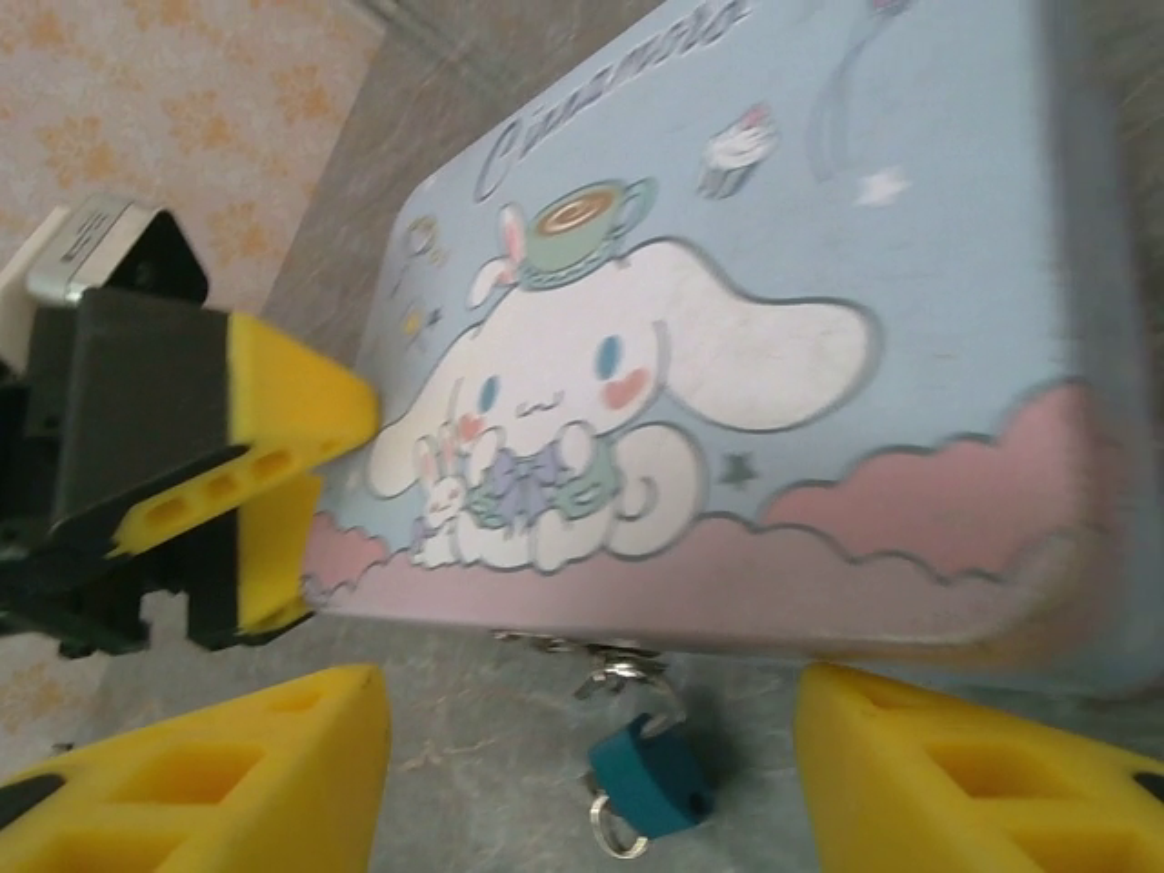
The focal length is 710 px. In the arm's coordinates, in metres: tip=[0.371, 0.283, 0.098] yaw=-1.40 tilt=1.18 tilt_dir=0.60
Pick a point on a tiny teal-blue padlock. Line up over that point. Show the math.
Tiny teal-blue padlock: pixel (652, 781)
Where the gripper would land: (608, 701)
Error right in the picture ≈ -0.040 m (measured parallel to the ground, though from here the point appears right of the landing spot)
Error up in the picture ≈ -0.004 m
Picture right, in the arm's axes = (cos(yaw), sin(yaw)) = (cos(-1.40), sin(-1.40)) = (0.170, -0.985)
Picture up, in the arm's axes = (-sin(yaw), cos(yaw)) = (0.985, 0.170)
Move = error right * picture right + error up * picture up = -0.040 * (0.170, -0.985) + (-0.004) * (0.985, 0.170) = (-0.011, 0.039) m
New position = tip + move = (0.371, 0.283) + (-0.011, 0.039) = (0.360, 0.322) m
Length of the move = sqrt((-0.011)^2 + 0.039^2) = 0.041 m
Lined up to begin with (within 0.02 m)? 0.041 >= 0.02, so no
